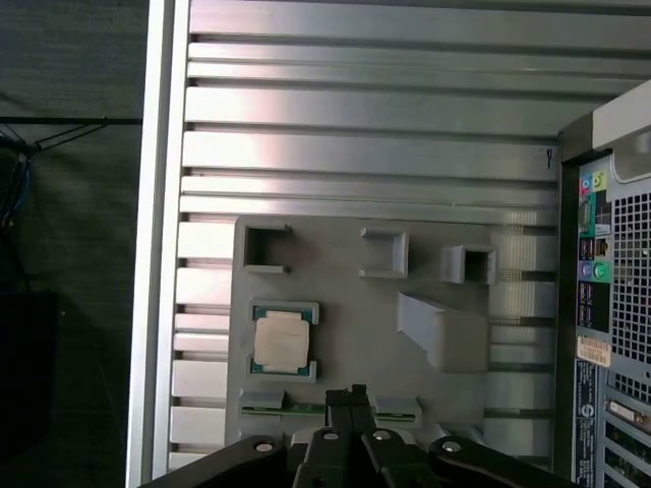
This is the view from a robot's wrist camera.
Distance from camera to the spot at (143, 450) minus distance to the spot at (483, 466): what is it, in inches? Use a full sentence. The offset in depth of the spot at (143, 450) relative to the spot at (483, 466) is 9.9 inches.
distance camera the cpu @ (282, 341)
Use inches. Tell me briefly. From the lens, the cpu @ (282, 341) is about 12.8 inches away.
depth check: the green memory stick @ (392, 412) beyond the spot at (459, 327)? yes
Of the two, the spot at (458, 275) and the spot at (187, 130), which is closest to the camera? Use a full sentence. When the spot at (458, 275) and the spot at (187, 130) are compared by distance to the camera, the closer is the spot at (458, 275).
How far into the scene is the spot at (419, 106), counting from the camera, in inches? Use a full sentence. Relative to the camera, the spot at (419, 106) sits at a depth of 13.9 inches.
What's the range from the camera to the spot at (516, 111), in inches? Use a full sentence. The camera is separated from the spot at (516, 111) by 13.9 inches.
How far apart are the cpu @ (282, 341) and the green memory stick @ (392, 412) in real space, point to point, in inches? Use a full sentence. The Euclidean distance from the cpu @ (282, 341) to the green memory stick @ (392, 412) measures 4.1 inches.
